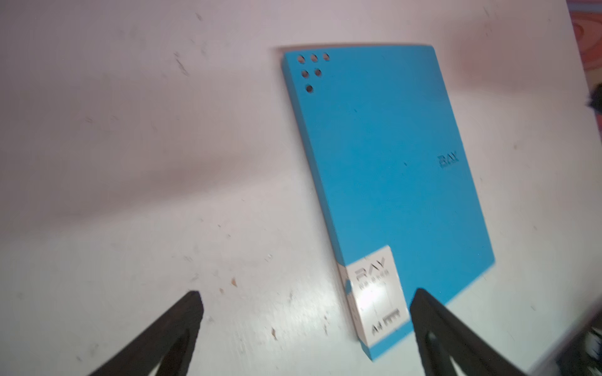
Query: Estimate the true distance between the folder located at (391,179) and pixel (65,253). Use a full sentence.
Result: In the real scene, the folder located at (391,179) and pixel (65,253) are separated by 30 centimeters, point to point.
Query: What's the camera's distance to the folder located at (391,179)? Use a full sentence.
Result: Looking through the camera, the folder located at (391,179) is about 25 centimeters away.
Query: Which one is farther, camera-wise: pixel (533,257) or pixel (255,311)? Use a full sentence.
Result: Of pixel (533,257) and pixel (255,311), the more distant from the viewpoint is pixel (533,257).
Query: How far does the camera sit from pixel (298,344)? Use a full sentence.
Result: The range from the camera to pixel (298,344) is 21 centimeters.
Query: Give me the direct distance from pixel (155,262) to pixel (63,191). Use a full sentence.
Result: Going straight from pixel (155,262) to pixel (63,191) covers 8 centimeters.
